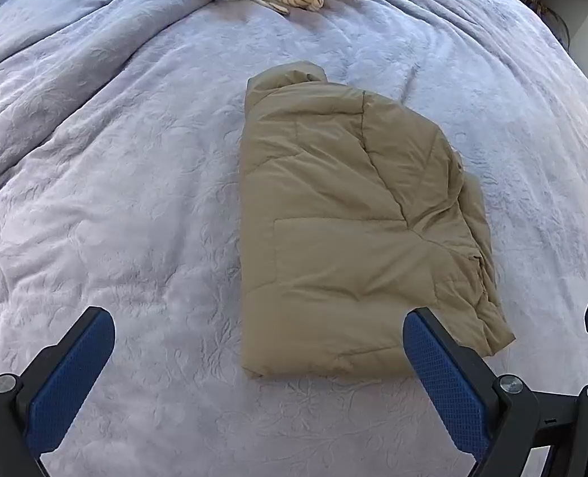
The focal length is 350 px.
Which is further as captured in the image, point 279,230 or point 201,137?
point 201,137

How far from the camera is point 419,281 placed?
1.094 ft

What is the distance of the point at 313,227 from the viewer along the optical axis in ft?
1.147

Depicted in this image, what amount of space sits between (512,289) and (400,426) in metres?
0.243

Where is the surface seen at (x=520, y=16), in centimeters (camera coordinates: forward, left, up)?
(82.2, -81.2, 72.4)

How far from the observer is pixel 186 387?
33.2 cm

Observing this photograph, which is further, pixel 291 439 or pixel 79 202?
pixel 79 202

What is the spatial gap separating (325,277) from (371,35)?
0.594 metres

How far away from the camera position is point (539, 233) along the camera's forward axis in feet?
1.508

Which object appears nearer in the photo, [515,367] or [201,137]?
[515,367]

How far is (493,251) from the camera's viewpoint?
1.439 feet

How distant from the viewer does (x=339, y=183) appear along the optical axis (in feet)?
1.221

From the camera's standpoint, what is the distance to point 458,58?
64.9 centimetres

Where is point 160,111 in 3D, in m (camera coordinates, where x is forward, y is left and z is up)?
(0.512, 0.216, 0.206)

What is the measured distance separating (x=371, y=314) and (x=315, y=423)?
13.2 centimetres

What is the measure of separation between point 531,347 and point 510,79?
612 millimetres

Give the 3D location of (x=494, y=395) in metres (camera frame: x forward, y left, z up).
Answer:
(0.071, -0.052, -0.040)

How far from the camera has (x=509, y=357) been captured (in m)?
0.370

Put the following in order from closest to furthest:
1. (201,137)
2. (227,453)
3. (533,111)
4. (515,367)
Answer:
(227,453) → (515,367) → (201,137) → (533,111)

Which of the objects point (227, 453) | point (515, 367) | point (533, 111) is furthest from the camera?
point (533, 111)

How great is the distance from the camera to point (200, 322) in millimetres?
368

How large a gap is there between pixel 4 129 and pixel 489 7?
1339 millimetres

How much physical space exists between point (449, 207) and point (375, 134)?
12.6 centimetres
